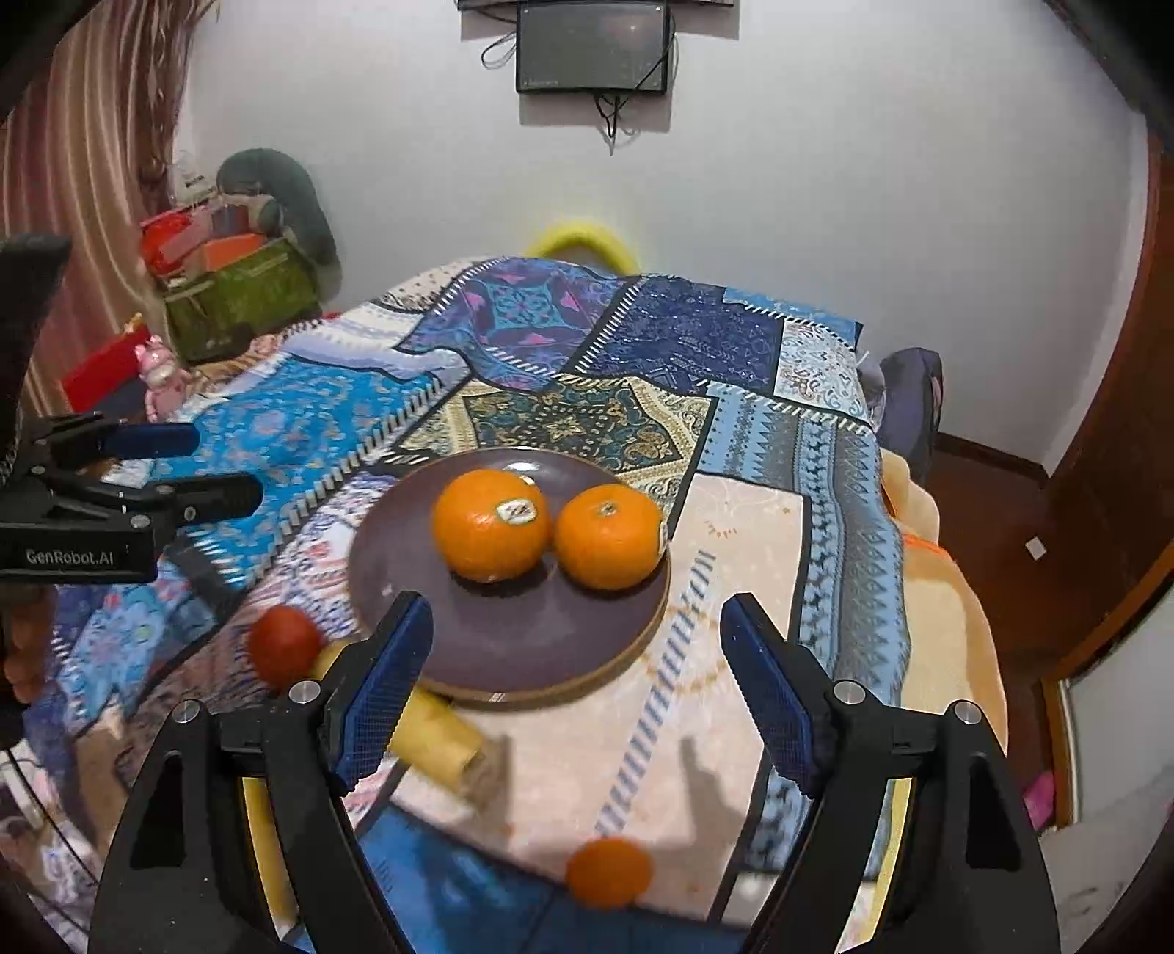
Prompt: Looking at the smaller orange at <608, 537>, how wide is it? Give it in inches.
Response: The real width of the smaller orange at <608, 537> is roughly 2.4 in.

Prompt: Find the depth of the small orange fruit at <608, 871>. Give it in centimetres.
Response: Seen from the camera, the small orange fruit at <608, 871> lies at a depth of 13.3 cm.

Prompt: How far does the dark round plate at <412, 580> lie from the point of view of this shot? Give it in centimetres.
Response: The estimated depth of the dark round plate at <412, 580> from the camera is 26.1 cm.

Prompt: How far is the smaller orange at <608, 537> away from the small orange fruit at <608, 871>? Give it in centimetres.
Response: The actual distance between the smaller orange at <608, 537> and the small orange fruit at <608, 871> is close to 16.6 cm.

